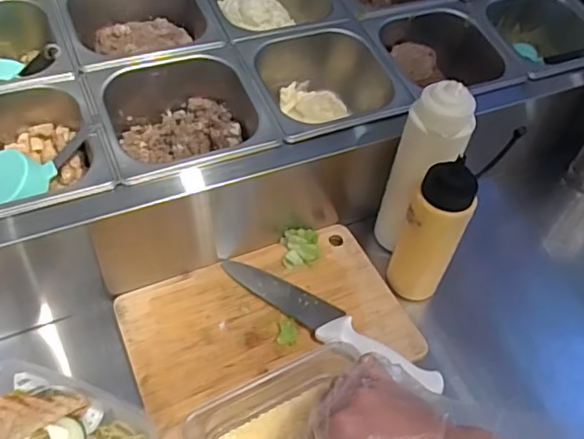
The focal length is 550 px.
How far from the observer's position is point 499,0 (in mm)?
801

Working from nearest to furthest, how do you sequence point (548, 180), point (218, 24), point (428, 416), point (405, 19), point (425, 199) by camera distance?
point (428, 416)
point (425, 199)
point (218, 24)
point (405, 19)
point (548, 180)

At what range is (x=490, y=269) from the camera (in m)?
2.134

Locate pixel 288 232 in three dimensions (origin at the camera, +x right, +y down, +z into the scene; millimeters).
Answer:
(-4, 16, 669)

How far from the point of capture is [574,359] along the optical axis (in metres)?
1.926

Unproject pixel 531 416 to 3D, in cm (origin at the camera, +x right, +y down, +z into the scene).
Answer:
(94.7, 78.0, 217.4)

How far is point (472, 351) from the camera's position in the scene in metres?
2.360

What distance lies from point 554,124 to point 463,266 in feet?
4.947

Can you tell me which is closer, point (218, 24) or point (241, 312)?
point (241, 312)

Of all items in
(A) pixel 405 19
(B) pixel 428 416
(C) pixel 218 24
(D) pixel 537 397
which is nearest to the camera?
(B) pixel 428 416

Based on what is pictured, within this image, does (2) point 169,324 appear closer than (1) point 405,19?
Yes

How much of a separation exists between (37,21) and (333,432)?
1.833 feet

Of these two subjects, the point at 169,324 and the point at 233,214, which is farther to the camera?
the point at 233,214

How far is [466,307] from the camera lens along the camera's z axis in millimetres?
2328

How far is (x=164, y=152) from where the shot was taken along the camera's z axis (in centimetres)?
65.6

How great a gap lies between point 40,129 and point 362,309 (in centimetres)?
41.1

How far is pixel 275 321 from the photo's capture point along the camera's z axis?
603mm

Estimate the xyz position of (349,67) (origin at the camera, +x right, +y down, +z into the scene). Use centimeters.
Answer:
(7.5, -19.8, 71.8)

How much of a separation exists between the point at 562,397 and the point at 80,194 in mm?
2017

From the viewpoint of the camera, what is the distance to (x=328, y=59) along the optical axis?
0.723m

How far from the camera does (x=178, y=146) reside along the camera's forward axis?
645 millimetres

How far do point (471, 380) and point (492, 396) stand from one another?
0.348 feet

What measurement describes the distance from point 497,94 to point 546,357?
1626 mm
